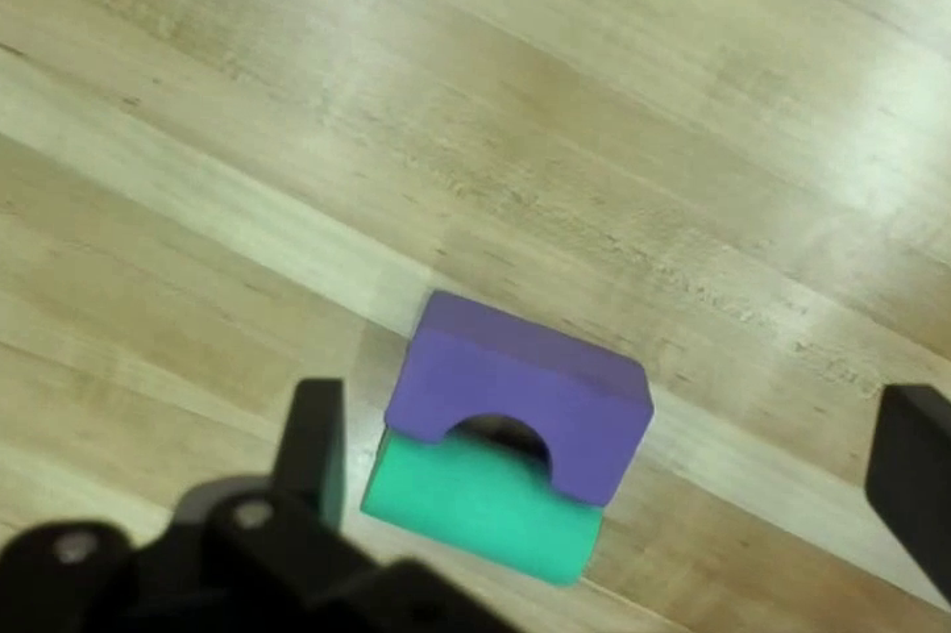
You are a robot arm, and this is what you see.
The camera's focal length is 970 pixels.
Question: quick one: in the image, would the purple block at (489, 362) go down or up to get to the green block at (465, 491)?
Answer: down

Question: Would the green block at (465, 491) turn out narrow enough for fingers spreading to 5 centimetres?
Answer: Yes

